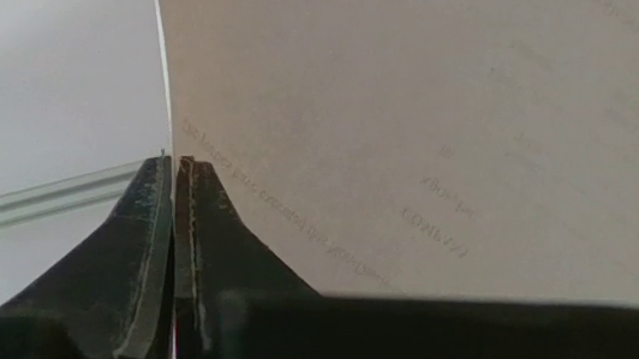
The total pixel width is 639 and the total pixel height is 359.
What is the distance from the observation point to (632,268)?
0.202 meters

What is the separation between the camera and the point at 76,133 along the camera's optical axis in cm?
77.8

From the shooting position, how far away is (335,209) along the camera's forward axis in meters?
0.175

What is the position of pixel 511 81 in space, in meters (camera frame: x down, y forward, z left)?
(-0.024, 0.195, -0.045)

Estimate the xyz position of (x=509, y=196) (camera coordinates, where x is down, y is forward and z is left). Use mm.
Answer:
(3, 191, -43)

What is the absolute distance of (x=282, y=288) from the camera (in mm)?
88

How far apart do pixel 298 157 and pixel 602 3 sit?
0.089m

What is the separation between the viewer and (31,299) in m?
0.081

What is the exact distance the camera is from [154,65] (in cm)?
68.3

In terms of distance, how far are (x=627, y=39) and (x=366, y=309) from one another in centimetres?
18.9

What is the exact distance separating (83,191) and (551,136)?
756 millimetres

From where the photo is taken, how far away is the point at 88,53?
0.620 metres

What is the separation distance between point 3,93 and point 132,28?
138 millimetres

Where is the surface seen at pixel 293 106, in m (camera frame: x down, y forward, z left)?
(-0.017, 0.176, 0.006)

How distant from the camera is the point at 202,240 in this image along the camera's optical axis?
0.103 m

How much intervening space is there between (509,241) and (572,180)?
2.3 cm

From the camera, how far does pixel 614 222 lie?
0.659 feet
